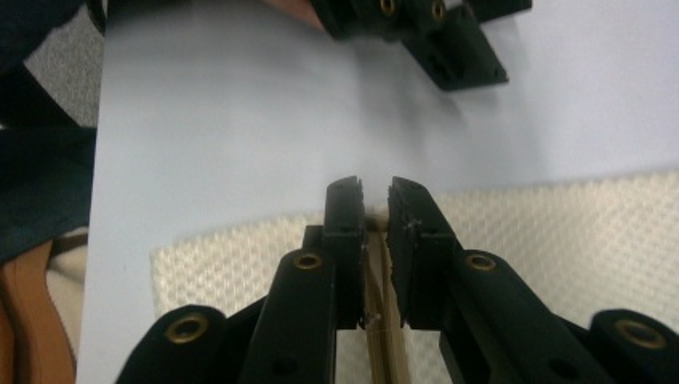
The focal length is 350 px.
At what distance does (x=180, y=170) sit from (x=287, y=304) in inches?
4.24

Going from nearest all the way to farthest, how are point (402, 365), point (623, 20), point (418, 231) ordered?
point (418, 231)
point (402, 365)
point (623, 20)

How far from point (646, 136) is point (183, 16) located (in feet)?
0.73

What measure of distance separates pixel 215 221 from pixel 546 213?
136 millimetres

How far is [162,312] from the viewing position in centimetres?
12.6

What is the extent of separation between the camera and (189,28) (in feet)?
0.54

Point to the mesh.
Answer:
[562,216]

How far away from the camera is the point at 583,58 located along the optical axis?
16.7 centimetres

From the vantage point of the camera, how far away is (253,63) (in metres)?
0.16

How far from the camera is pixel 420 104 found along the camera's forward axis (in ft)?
0.52

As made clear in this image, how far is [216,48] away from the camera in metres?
0.16

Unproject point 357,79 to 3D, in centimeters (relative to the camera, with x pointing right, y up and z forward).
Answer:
(0.9, 5.2, 15.9)

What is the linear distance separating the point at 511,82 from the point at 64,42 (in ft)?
4.16

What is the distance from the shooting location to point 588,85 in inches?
6.40

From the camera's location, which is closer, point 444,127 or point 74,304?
point 444,127

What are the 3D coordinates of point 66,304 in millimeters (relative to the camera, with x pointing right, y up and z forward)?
(-147, -60, 186)

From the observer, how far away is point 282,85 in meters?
0.16

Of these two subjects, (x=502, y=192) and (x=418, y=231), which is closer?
(x=418, y=231)
